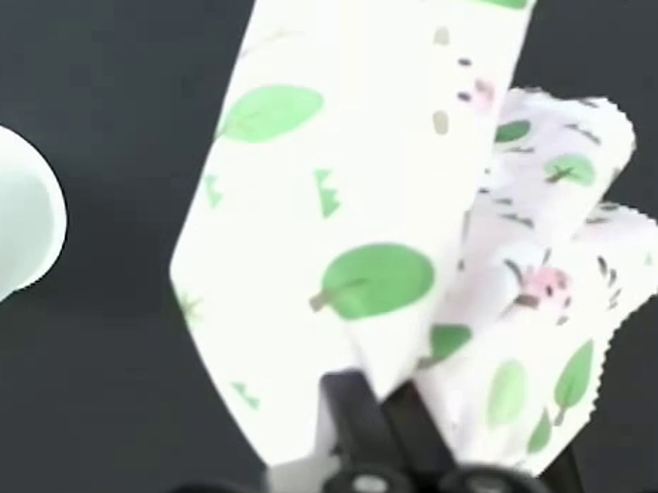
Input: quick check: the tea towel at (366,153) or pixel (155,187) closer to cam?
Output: The tea towel at (366,153)
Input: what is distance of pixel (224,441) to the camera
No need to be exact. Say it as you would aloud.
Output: Fifty-five centimetres
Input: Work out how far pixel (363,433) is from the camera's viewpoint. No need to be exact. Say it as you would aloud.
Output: Fifteen centimetres
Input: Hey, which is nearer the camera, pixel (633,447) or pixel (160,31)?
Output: Pixel (160,31)
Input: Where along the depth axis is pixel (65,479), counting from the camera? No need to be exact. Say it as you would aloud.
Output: Fifty-six centimetres
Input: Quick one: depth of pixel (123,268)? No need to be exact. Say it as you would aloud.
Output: Fifty-two centimetres
